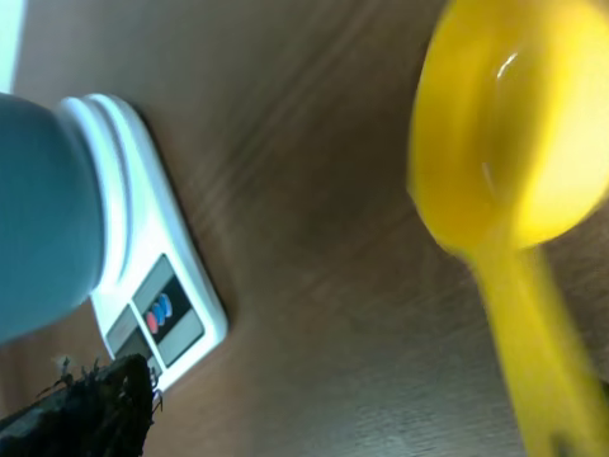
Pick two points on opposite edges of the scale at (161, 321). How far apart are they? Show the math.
True size ≈ 20.2 cm
Opposite edges: (67, 98), (184, 374)
Size in the image = √((184 - 67)² + (374 - 98)²) = 300 px
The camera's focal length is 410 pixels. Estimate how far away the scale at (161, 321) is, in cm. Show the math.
Distance = focal length × true size / size in the image = 410 × 20.2 / 300 = 27.6 cm
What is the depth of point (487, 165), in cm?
13.3
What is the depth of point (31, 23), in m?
0.473
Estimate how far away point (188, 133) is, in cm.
26.0
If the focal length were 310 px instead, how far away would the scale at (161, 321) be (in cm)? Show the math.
Distance = focal length × true size / size in the image = 310 × 20.2 / 300 = 20.9 cm
